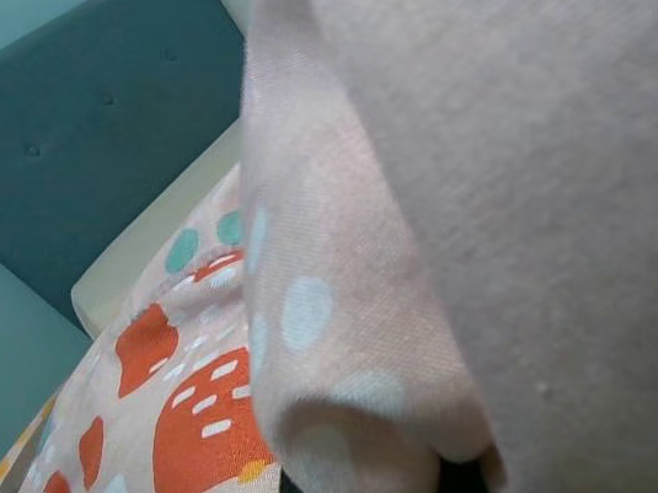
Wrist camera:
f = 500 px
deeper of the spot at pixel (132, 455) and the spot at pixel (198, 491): the spot at pixel (132, 455)
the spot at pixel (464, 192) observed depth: 0.06 metres
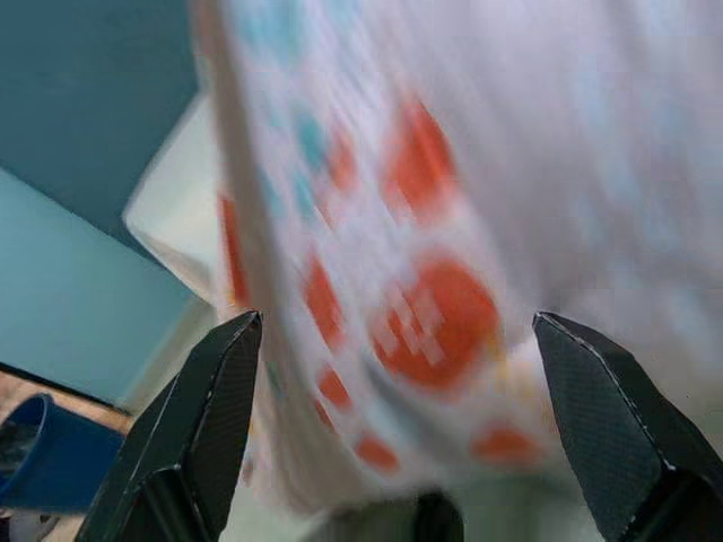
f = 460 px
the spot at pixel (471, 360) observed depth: 0.13 metres
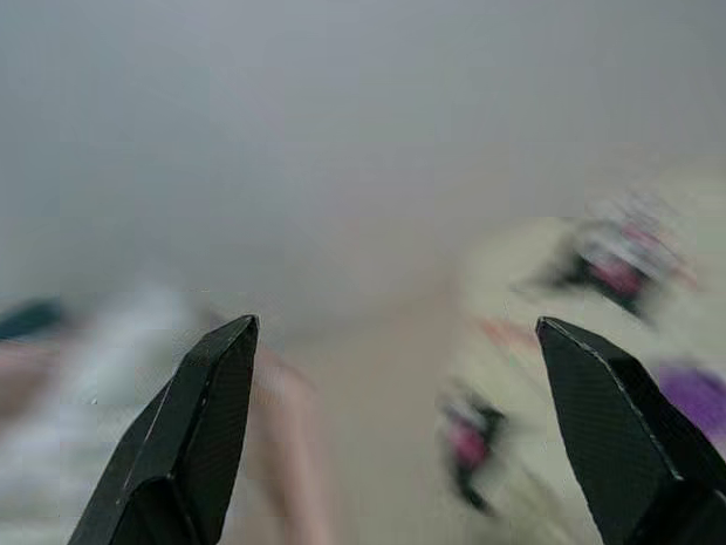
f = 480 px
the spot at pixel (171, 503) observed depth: 0.07 metres
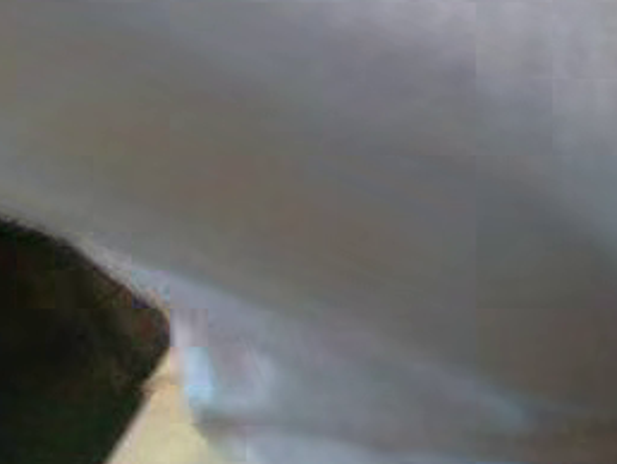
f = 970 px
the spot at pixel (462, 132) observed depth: 0.06 metres
